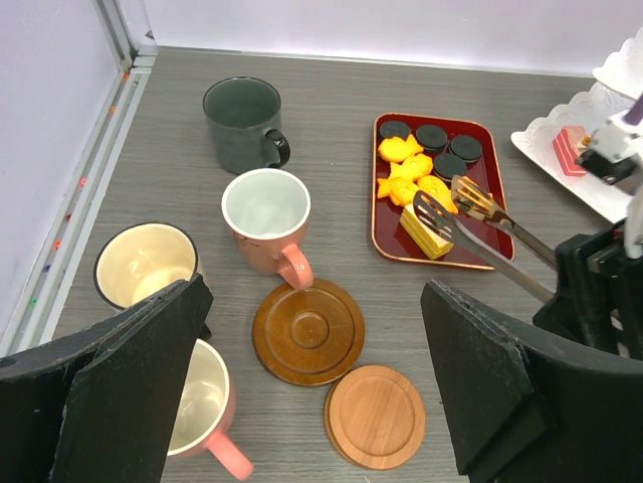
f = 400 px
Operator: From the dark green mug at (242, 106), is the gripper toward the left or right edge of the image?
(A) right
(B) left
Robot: A
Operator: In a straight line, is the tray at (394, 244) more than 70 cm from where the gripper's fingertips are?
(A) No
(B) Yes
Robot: A
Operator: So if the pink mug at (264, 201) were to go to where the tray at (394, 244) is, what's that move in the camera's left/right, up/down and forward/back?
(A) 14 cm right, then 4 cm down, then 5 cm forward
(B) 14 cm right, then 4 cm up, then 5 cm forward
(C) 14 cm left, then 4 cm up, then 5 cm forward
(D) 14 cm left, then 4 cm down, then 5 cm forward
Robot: A
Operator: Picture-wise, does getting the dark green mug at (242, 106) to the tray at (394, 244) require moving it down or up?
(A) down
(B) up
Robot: A
